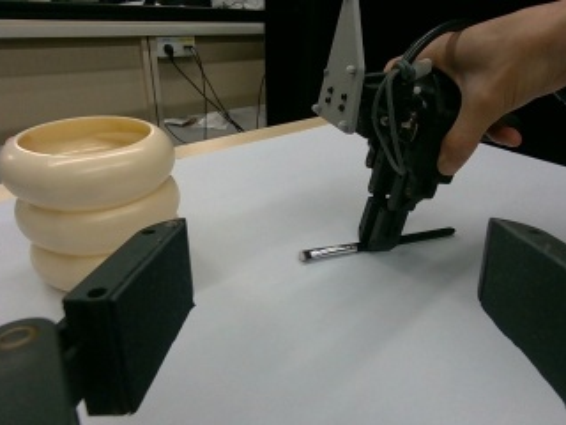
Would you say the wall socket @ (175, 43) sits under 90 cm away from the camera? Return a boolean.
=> false
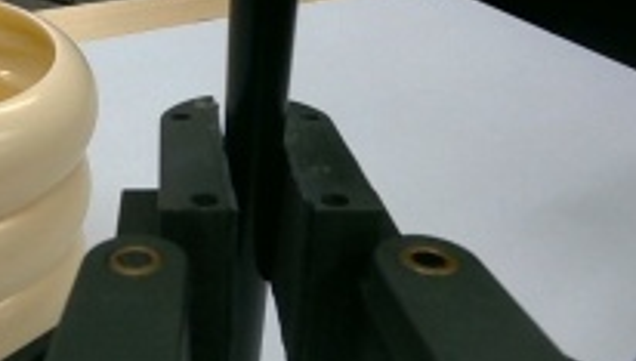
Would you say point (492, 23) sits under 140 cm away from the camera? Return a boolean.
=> true
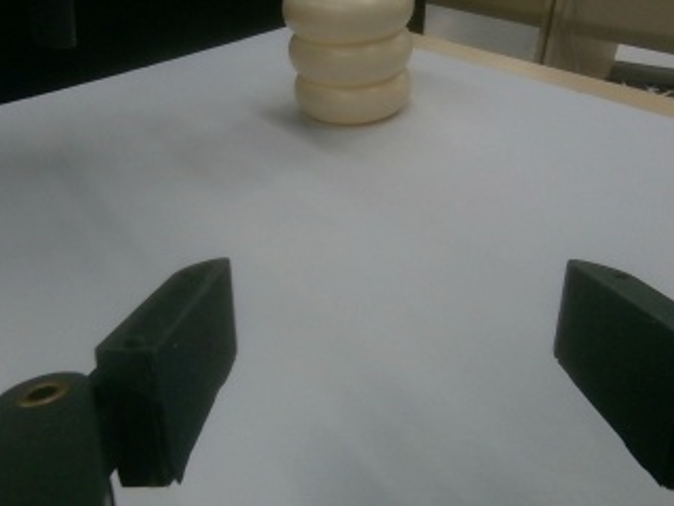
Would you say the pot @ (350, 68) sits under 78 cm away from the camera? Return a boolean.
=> true
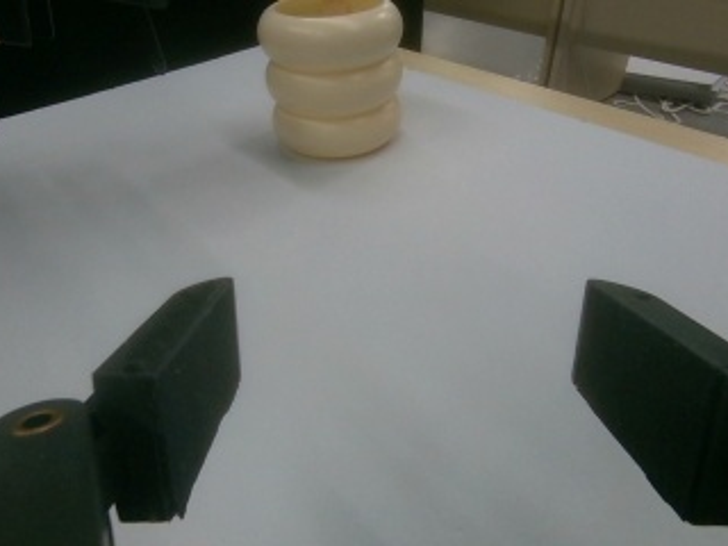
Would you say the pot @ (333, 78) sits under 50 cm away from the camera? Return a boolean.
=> true
